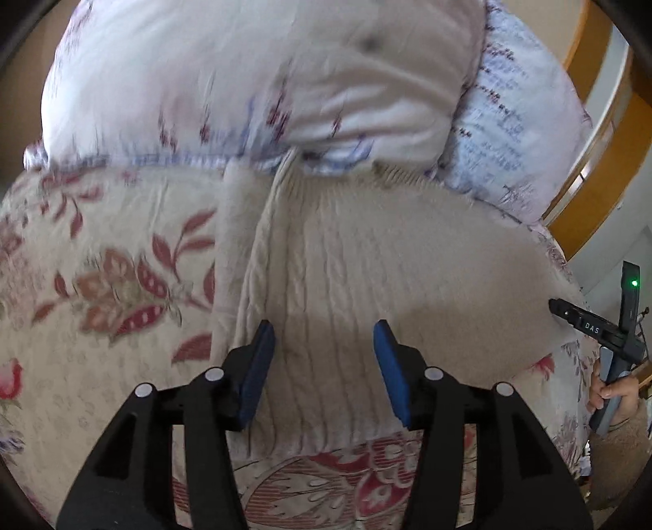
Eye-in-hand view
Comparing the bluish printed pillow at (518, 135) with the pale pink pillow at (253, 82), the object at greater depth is the bluish printed pillow.
